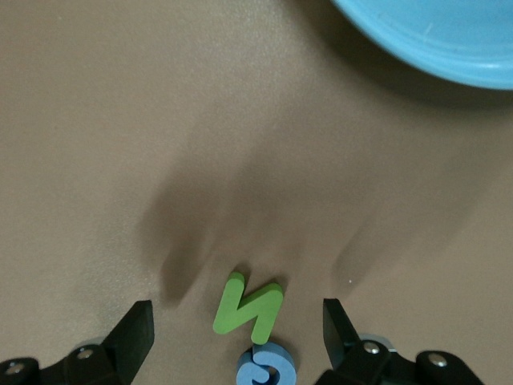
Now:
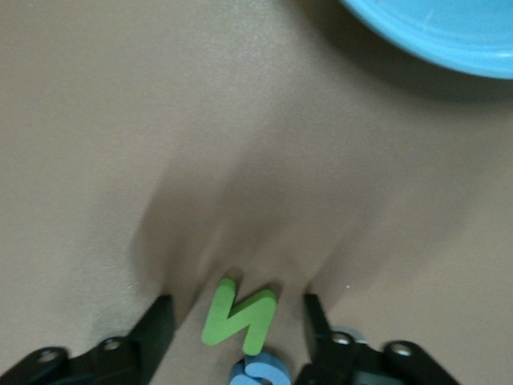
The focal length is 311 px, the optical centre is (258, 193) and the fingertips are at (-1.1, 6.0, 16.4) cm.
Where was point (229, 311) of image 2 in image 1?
[238, 303]
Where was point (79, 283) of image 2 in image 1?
[100, 275]
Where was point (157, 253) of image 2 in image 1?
[170, 248]
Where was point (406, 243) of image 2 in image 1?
[406, 241]
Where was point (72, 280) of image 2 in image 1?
[93, 272]
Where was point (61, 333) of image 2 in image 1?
[82, 321]
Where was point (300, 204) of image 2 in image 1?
[306, 203]
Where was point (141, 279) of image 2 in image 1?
[156, 272]
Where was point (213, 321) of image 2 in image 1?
[224, 312]
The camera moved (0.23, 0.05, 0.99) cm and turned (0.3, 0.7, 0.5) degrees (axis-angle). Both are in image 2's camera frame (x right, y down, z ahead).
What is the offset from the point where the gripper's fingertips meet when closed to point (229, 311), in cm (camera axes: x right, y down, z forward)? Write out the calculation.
Same point in image 1: (238, 303)
Lens distortion: small
Without the rotation = (238, 303) rotated by (-0.3, -0.7, -0.5) degrees = (235, 305)
Disparity in x = 235 - 229 = 6 px, too small to triangulate
Depth: about 15.1 cm
Right of the camera = (x - centre x) * depth / focal length = (229 - 258) * 15.1 / 311 = -1.4 cm
Down from the camera = (y - centre y) * depth / focal length = (311 - 193) * 15.1 / 311 = 5.7 cm
From the fingertips = (right, down, depth) - fingertips = (-1.4, 5.7, 15.1) - (-1.1, 6.0, 16.4) = (-0.3, -0.3, -1.3) cm
Between the fingers? yes
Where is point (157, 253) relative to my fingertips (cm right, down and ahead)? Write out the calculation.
Same point in image 1: (170, 248)
Lens distortion: small
Without the rotation = (170, 248) rotated by (-0.3, -0.7, -0.5) degrees = (166, 251)
Disparity in x = 166 - 157 = 9 px, too small to triangulate
Depth: about 14.6 cm
Right of the camera = (x - centre x) * depth / focal length = (157 - 258) * 14.6 / 311 = -4.7 cm
Down from the camera = (y - centre y) * depth / focal length = (253 - 193) * 14.6 / 311 = 2.8 cm
From the fingertips = (right, down, depth) - fingertips = (-4.7, 2.8, 14.6) - (-1.1, 6.0, 16.4) = (-3.6, -3.2, -1.8) cm
Between the fingers? no
